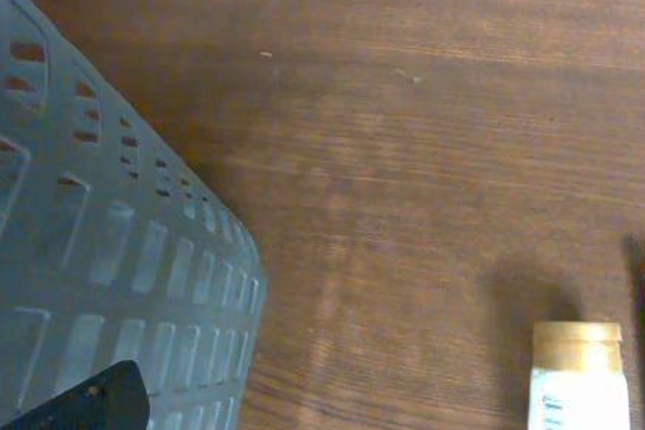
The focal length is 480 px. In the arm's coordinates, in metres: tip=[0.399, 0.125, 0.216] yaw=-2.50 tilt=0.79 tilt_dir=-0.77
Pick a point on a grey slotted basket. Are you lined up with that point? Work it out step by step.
Grey slotted basket: at (88, 268)
Going straight down, the gripper lands at: (445, 378)
Error right in the image ≈ -0.099 m
Error up in the image ≈ 0.033 m
Image right, in the arm's axes = (cos(yaw), sin(yaw)) = (cos(-2.50), sin(-2.50)) = (-0.801, -0.598)
Image up, in the arm's axes = (-sin(yaw), cos(yaw)) = (0.598, -0.801)
Move = error right · image right + error up · image up = -0.099 · (-0.801, -0.598) + 0.033 · (0.598, -0.801) = (0.099, 0.033) m
Target = tip + move = (0.399, 0.125) + (0.099, 0.033) = (0.498, 0.158) m
Distance to move = √(0.099² + 0.033²) = 0.104 m
Lined up (within 0.02 m)? 0.104 ≥ 0.02, so no
